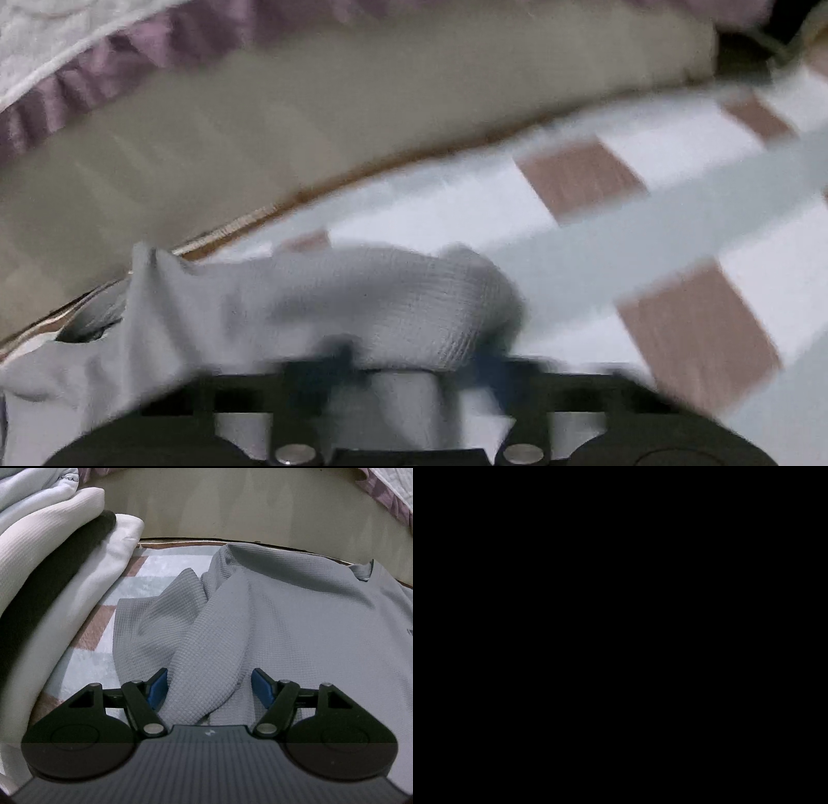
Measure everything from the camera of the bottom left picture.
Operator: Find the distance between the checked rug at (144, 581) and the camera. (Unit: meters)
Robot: Estimated at 0.236 meters.
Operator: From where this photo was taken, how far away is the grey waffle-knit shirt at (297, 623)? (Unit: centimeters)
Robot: Roughly 20.0 centimeters from the viewpoint.
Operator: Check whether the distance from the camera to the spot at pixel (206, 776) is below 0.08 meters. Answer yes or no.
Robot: yes
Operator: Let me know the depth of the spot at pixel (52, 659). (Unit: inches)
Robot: Roughly 5.9 inches from the viewpoint.
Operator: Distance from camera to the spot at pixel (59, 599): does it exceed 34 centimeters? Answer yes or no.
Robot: no
